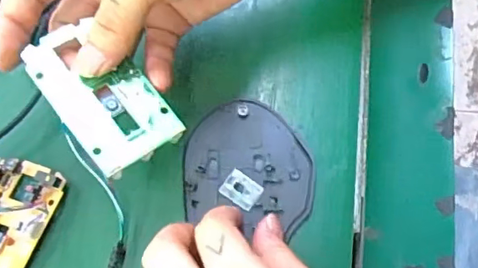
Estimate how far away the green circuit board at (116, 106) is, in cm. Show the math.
Endpoints: (52, 31), (150, 155)
True size ≈ 7.8 cm
Apparent size = √((150 - 52)² + (155 - 31)²) = 158 px
Focal length ≈ 530 px
Depth = focal length · true size / apparent size = 530 · 7.8 / 158 = 26.2 cm
